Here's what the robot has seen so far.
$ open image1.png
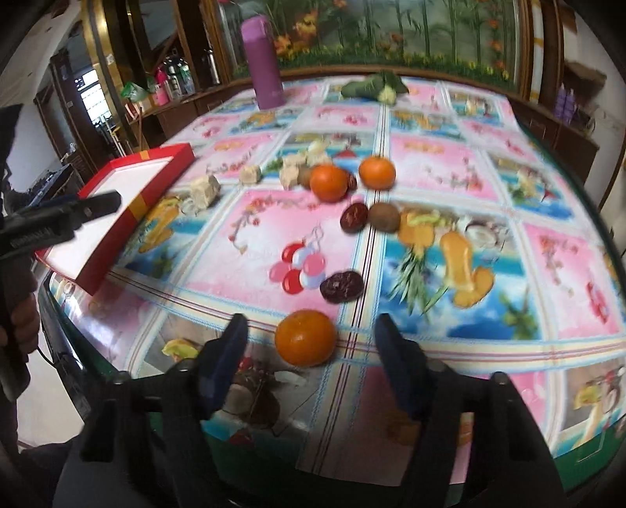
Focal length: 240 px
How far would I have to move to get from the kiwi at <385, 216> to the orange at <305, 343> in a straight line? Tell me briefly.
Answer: That's roughly 0.110 meters.
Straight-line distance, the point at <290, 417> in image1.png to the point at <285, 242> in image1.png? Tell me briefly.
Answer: Roughly 0.126 meters in a straight line.
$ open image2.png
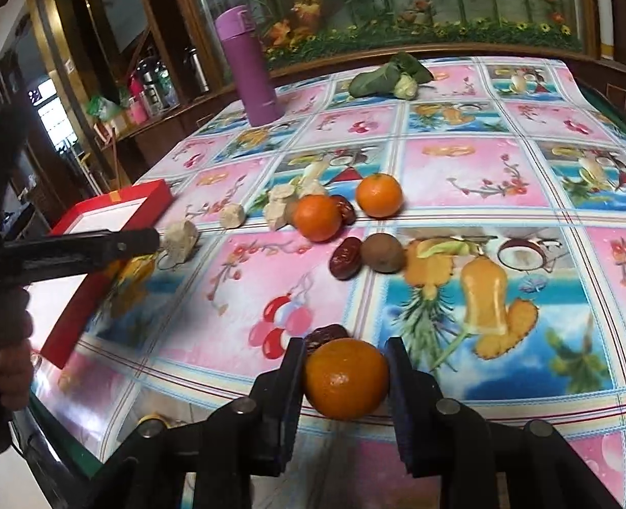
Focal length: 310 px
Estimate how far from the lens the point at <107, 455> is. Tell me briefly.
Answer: I'd say 0.137 meters.
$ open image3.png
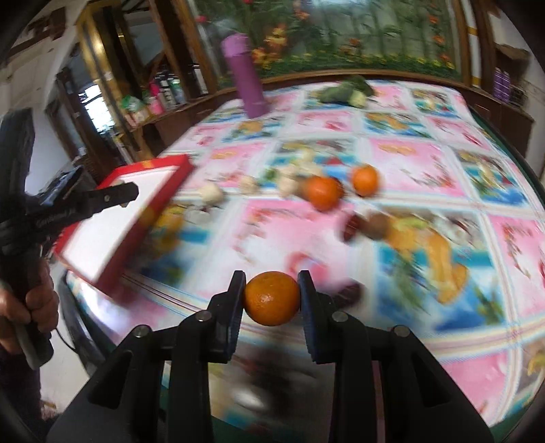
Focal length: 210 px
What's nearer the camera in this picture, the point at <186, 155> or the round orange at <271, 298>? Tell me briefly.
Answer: The round orange at <271, 298> is closer to the camera.
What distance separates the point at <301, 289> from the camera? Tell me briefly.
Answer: Close to 0.102 meters.
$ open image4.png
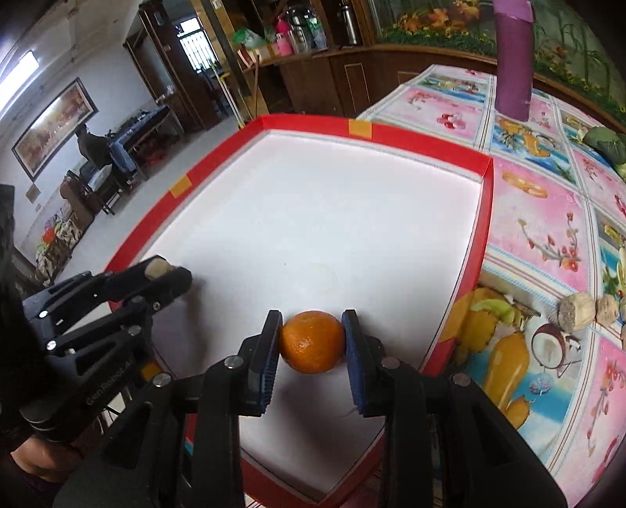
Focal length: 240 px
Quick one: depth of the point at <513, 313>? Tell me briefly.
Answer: Roughly 0.106 meters from the viewpoint.
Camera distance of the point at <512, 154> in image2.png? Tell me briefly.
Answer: It's about 0.252 meters away.
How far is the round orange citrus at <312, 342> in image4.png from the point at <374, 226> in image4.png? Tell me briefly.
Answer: About 0.097 meters.
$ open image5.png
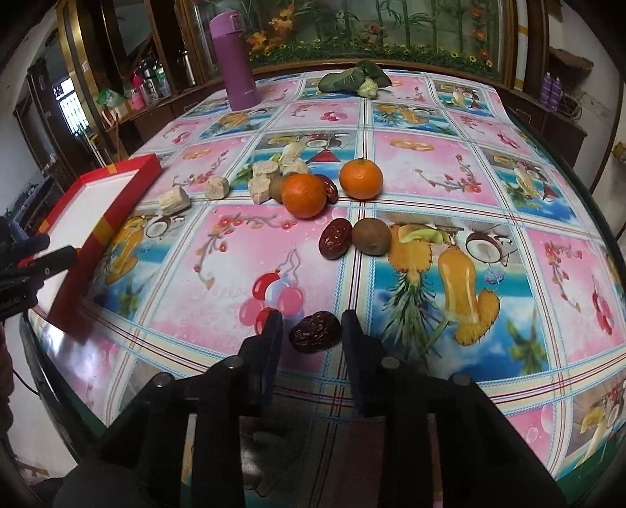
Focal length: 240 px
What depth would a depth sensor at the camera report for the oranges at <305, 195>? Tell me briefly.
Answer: 0.164 meters, roughly.
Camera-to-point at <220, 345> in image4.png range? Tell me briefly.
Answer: Roughly 0.138 meters.
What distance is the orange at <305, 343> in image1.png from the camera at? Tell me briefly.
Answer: Close to 0.106 meters.
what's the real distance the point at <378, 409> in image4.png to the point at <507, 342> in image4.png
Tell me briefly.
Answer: It's about 0.101 meters.
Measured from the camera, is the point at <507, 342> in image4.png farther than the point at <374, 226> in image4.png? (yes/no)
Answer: no
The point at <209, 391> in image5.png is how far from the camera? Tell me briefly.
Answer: Roughly 0.061 meters from the viewpoint.
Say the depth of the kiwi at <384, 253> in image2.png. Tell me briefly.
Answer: Roughly 0.180 meters.
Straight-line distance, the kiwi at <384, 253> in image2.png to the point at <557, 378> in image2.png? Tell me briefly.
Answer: Looks like 0.119 meters.
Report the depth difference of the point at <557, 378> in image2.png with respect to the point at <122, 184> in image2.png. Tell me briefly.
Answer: Just about -1.862 meters.
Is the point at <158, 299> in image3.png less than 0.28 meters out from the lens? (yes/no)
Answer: yes
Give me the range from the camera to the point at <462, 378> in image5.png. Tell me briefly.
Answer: About 0.063 meters from the camera.
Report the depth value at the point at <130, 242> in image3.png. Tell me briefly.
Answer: About 0.233 meters from the camera.
